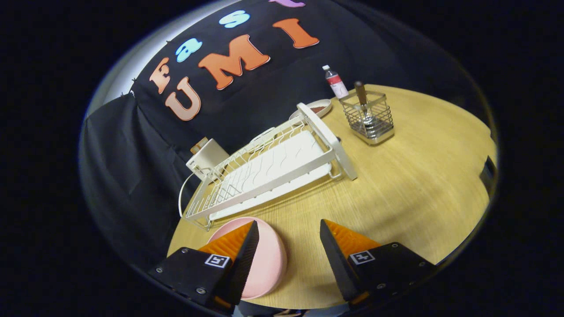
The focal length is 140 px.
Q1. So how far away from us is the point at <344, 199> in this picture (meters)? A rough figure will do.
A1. Roughly 0.20 m.

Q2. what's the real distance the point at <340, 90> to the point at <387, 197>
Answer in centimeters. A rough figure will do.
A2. 52 cm or so.

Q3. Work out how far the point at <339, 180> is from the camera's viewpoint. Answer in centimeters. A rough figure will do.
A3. About 24 cm.

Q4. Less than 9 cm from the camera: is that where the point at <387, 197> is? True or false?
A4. false

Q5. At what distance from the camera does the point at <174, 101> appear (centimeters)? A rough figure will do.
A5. About 65 cm.

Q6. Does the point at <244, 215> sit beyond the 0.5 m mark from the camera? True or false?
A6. false

